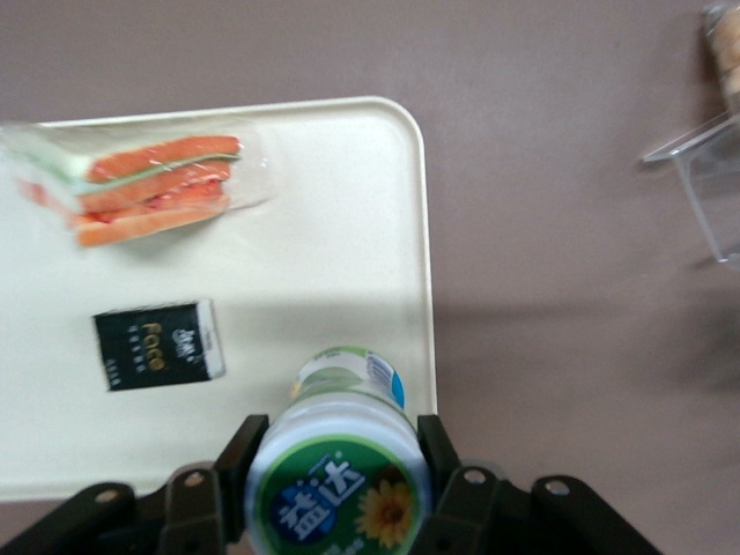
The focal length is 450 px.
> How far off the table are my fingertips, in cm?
16 centimeters
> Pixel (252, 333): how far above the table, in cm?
0 centimeters
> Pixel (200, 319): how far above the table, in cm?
3 centimeters
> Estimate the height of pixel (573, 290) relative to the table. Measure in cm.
0 centimeters
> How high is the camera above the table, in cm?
31 centimeters
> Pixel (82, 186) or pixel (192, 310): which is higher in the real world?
pixel (82, 186)
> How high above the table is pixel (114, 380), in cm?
3 centimeters
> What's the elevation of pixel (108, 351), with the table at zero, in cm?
3 centimeters
